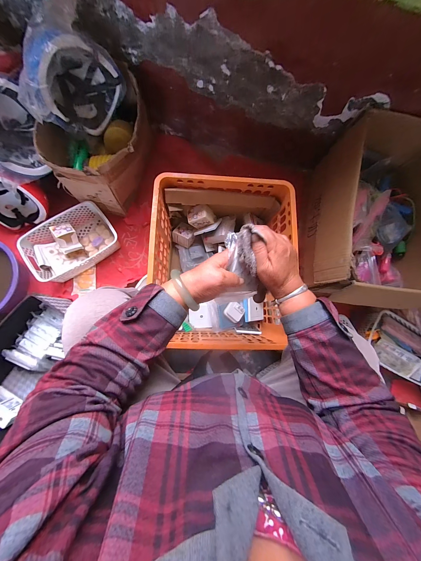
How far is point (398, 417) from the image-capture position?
0.267 metres

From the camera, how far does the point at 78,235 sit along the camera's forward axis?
2.690ft

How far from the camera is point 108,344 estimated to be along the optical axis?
0.905 feet

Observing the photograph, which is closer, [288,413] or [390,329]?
[288,413]

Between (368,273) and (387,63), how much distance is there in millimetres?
562

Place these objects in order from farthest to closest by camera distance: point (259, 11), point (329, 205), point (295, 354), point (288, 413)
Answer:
point (329, 205), point (259, 11), point (295, 354), point (288, 413)

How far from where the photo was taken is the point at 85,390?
247mm

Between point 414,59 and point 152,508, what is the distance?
3.328ft

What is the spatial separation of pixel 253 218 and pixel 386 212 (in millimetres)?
435

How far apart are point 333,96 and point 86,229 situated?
3.138ft

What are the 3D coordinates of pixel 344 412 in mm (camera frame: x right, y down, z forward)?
(180, 178, 283)

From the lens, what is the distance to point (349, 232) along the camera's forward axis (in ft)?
1.899

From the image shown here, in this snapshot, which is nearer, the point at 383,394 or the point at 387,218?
the point at 383,394

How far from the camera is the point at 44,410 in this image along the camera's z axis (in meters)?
0.221

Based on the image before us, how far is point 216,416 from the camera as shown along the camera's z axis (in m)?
0.253

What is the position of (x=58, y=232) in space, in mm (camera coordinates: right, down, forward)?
(-534, -167, 742)

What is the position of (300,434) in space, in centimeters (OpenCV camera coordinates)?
(9.9, 17.0, 23.2)

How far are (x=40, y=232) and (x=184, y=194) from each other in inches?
21.74

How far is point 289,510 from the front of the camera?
147mm

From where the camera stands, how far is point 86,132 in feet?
2.140

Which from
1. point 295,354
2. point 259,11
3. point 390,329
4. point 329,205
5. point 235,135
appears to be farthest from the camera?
point 235,135

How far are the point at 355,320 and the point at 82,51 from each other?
48.09 inches

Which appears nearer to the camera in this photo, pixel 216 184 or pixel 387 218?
pixel 216 184
